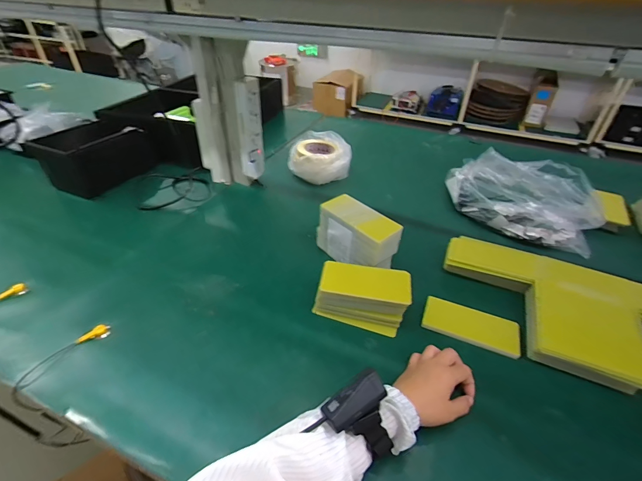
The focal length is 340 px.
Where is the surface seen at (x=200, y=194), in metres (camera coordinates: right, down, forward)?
(-0.292, -0.111, 0.829)

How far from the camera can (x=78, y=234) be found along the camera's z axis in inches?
28.77

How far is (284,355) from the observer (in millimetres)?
506

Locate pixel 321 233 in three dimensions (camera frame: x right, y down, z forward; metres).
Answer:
(0.001, -0.013, 0.668)

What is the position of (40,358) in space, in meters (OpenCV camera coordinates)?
(-0.390, 0.164, 0.475)

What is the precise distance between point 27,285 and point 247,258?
381 mm

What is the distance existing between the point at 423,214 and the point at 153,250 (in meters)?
0.624

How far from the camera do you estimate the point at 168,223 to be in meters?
0.750

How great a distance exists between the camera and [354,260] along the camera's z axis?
620 mm

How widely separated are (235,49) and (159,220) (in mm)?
392

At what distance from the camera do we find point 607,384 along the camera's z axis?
1.527 ft

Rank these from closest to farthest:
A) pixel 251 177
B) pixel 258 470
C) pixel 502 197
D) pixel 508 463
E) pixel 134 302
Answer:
pixel 258 470
pixel 508 463
pixel 134 302
pixel 502 197
pixel 251 177

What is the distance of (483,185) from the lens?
2.603ft

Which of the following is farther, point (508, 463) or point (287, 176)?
point (287, 176)

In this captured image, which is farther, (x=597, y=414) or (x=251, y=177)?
(x=251, y=177)

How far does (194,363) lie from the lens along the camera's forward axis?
503 mm

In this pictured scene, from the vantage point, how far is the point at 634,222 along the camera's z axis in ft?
2.396

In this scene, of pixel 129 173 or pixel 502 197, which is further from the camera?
pixel 129 173

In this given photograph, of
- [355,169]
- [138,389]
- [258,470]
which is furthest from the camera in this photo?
[355,169]

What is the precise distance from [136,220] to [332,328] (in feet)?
1.707

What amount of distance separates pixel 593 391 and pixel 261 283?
1.689 feet

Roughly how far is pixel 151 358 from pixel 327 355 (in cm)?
26.1

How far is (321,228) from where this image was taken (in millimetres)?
658
